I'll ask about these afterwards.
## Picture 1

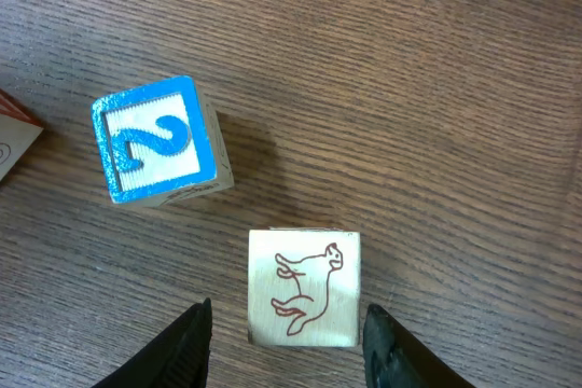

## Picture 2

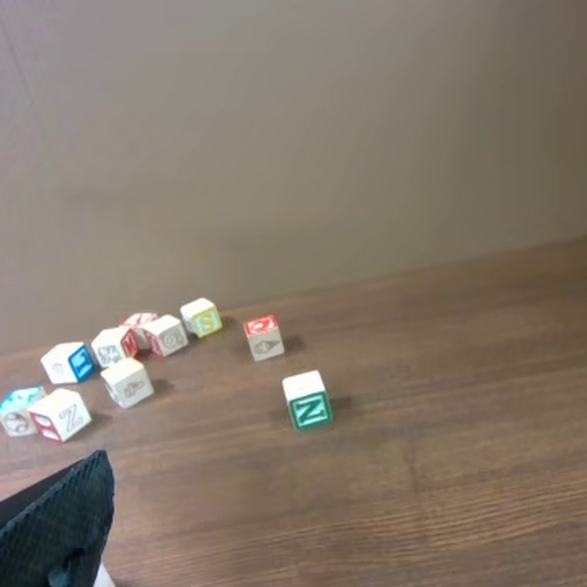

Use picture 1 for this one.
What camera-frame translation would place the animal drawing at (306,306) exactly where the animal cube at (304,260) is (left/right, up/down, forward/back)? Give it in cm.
0.1 cm to the left, 1.2 cm up and 0.1 cm forward
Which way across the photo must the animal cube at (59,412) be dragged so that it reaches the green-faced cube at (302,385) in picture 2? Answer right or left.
Right
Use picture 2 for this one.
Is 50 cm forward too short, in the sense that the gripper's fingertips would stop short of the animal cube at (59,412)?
No
